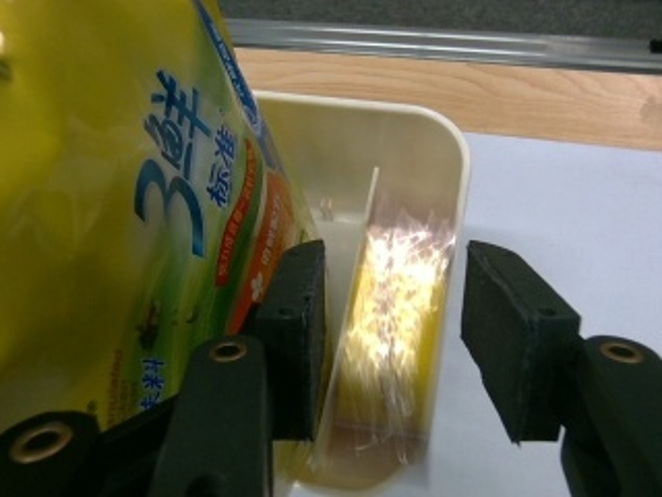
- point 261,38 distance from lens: 1152 mm.
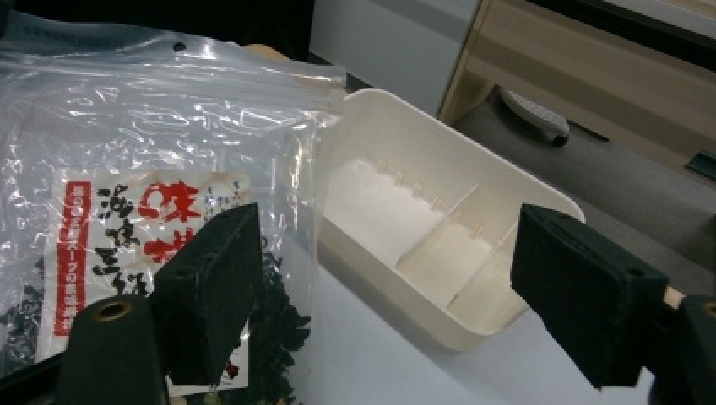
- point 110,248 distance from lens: 188 mm.
